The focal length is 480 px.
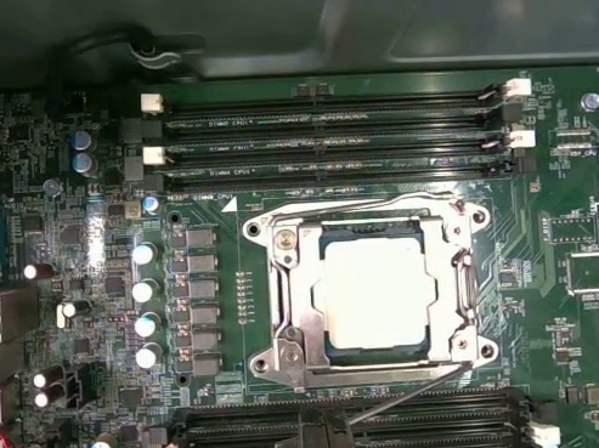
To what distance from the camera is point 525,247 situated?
20.6 cm

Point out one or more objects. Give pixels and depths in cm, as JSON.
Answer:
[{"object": "cpu cover", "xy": [295, 288], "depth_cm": 19.3}]

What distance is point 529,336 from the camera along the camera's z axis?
0.672ft

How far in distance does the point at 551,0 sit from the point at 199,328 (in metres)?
0.17

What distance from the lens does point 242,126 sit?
0.20 metres

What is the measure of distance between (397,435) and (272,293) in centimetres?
7.7

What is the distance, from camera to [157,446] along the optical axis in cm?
18.7

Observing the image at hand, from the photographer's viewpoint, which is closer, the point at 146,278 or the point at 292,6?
the point at 292,6

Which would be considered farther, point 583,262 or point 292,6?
point 583,262

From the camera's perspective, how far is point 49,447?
17.4cm

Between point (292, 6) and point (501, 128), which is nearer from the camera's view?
point (292, 6)

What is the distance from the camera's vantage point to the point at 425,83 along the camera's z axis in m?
0.20

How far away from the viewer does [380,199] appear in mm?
200

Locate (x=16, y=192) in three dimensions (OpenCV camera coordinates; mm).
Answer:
(-117, -13, 191)

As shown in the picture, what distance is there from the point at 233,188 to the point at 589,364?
16.7 centimetres

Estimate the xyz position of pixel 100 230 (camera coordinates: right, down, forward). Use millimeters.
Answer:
(-82, 2, 193)

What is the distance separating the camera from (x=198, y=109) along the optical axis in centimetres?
19.5

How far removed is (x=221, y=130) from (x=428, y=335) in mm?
118
